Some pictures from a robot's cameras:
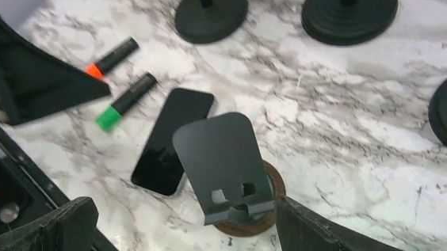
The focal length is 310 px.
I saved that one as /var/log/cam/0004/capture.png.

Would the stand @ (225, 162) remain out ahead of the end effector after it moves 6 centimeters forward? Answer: yes
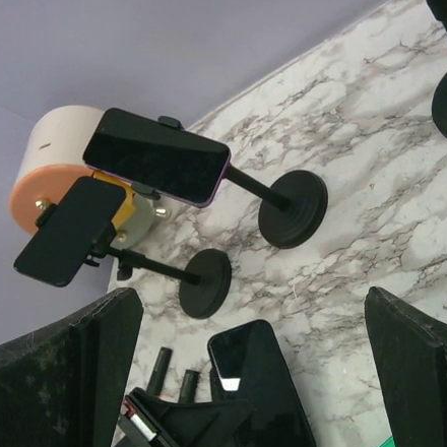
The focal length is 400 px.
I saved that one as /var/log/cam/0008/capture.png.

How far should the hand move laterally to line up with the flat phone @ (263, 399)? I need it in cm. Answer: Should be 0.3 centimeters to the right.
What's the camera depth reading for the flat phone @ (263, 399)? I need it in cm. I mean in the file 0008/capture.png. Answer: It's about 41.6 centimeters away.
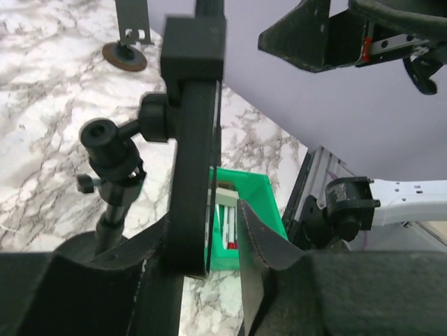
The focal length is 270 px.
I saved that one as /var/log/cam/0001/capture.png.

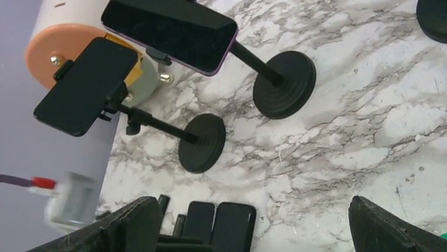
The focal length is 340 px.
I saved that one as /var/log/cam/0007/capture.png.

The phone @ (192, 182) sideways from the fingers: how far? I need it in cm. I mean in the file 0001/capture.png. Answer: Best guess: 0.4 centimeters to the left.
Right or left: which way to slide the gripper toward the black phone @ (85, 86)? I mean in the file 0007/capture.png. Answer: Left.
